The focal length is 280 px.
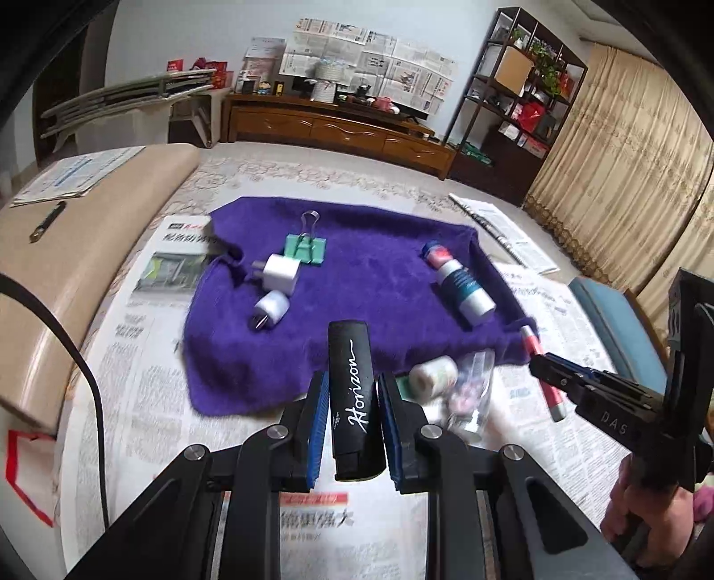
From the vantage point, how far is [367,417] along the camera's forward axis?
0.100 metres

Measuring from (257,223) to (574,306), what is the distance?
1.926 ft

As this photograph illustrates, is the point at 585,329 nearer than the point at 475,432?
No

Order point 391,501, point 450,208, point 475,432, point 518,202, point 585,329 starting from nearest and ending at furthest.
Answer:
1. point 391,501
2. point 475,432
3. point 585,329
4. point 450,208
5. point 518,202

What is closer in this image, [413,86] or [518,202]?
[413,86]

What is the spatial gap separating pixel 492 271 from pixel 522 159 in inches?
101.45

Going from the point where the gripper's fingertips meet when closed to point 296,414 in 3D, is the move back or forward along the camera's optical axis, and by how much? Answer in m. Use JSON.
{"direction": "back", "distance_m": 0.044}

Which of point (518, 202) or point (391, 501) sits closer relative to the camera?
point (391, 501)

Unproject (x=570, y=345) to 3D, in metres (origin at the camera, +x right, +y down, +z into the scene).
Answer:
(0.343, 0.055, 0.330)

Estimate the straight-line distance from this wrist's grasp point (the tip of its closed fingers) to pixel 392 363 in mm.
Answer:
80

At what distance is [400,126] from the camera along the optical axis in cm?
168.6

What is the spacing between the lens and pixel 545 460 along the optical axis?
196 mm

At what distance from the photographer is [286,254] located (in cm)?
27.2

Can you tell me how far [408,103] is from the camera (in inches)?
63.69

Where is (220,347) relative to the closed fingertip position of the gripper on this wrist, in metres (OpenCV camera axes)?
(-0.084, -0.011, 0.031)

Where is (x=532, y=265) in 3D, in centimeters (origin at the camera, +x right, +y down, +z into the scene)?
(35.6, -8.9, 45.6)

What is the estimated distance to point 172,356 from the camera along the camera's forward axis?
7.06 inches

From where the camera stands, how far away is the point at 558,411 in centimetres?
14.8

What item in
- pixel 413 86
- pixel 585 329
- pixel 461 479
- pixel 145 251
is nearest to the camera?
pixel 461 479

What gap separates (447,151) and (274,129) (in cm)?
134.2

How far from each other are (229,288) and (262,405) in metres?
0.098

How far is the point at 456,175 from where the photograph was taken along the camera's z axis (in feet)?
6.836

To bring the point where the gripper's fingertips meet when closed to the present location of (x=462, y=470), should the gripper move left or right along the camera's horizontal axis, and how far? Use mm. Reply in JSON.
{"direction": "right", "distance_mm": 28}

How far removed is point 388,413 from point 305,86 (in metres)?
2.138

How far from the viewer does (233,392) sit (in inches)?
6.49

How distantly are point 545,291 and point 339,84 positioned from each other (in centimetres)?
196.2

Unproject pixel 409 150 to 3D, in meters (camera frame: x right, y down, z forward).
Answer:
(0.436, -1.232, 1.825)
